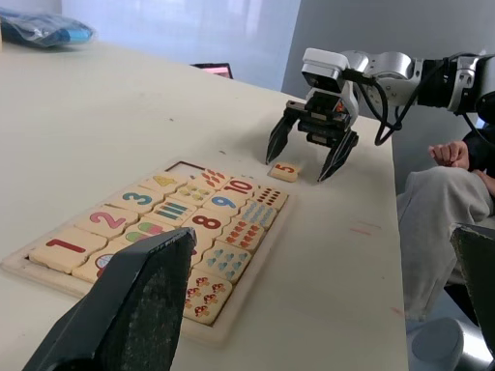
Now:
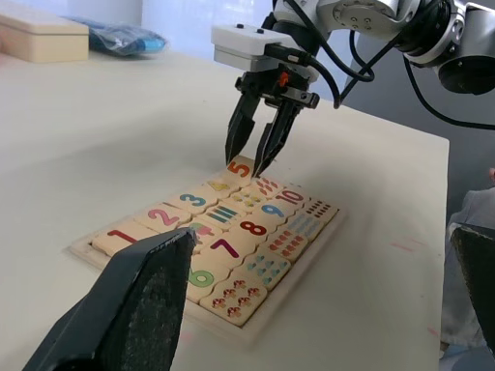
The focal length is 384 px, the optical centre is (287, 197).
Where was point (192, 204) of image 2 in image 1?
[138, 203]
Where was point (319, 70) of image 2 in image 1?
moved
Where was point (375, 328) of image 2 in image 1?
[342, 313]
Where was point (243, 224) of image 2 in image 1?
[195, 219]
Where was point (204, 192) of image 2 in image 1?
[149, 189]
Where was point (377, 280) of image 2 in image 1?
[338, 265]
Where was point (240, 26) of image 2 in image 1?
moved
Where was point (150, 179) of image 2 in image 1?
[88, 179]
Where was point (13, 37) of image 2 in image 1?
out of view
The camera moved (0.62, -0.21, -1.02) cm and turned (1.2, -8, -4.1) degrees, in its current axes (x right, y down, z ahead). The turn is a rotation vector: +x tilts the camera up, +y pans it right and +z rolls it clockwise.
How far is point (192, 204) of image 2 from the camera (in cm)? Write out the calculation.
Match in image 1: (138, 203)
Lens distortion: small
Without the rotation = (138, 203) rotated by (-1.2, 8, 4.1) degrees = (196, 202)
Parallax in x = 196 - 192 = 4 px, too small to triangulate
Depth by eye ≈ 31.0 cm
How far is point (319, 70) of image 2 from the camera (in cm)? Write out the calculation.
Match in image 1: it moved, so can't triangulate
Depth by eye ≈ 34.2 cm
